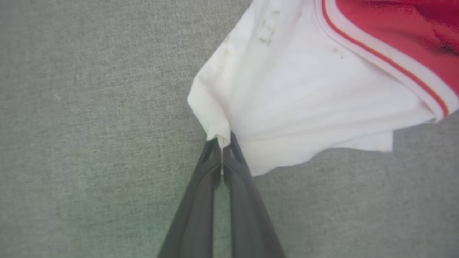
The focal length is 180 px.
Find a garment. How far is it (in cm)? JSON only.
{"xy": [292, 89], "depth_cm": 9.7}
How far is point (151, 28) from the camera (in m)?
0.10
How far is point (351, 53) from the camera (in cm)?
10.0
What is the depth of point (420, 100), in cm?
9.6
